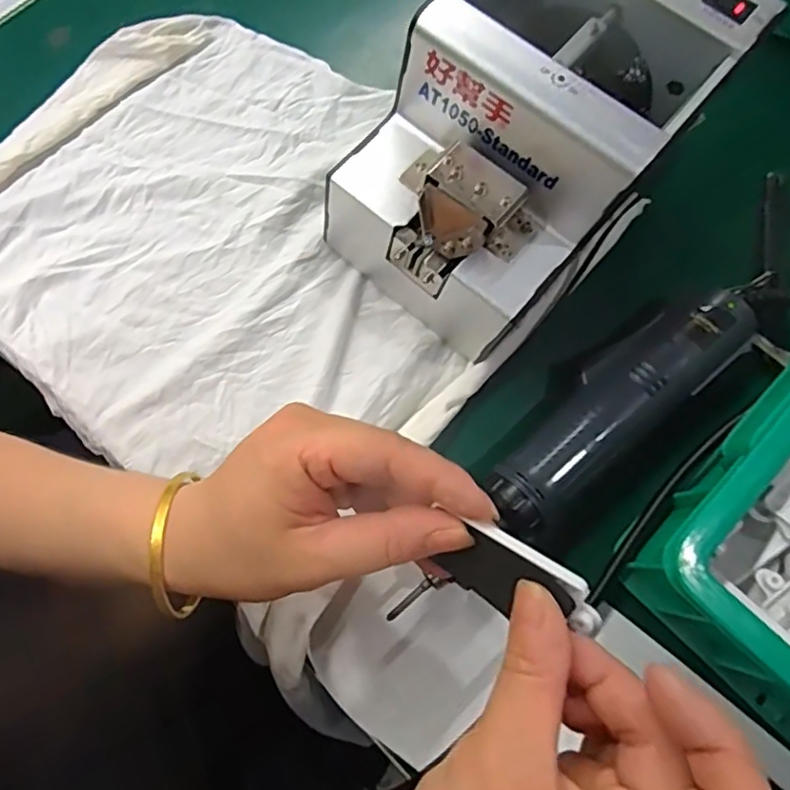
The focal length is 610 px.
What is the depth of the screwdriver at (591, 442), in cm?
34.6
